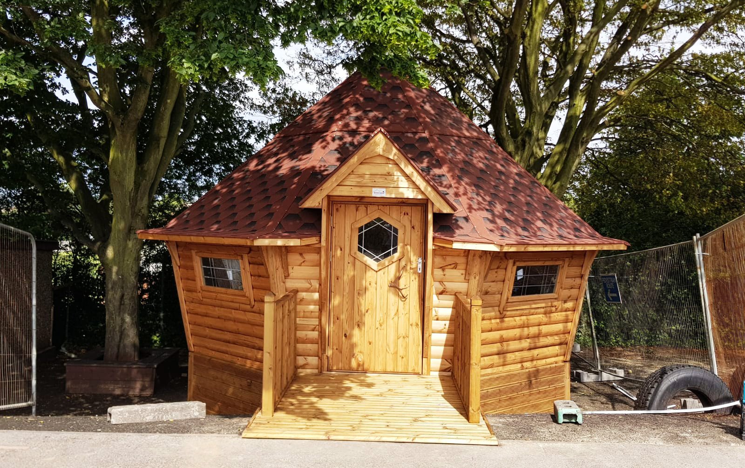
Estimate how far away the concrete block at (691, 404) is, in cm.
693.4
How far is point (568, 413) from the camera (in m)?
6.359
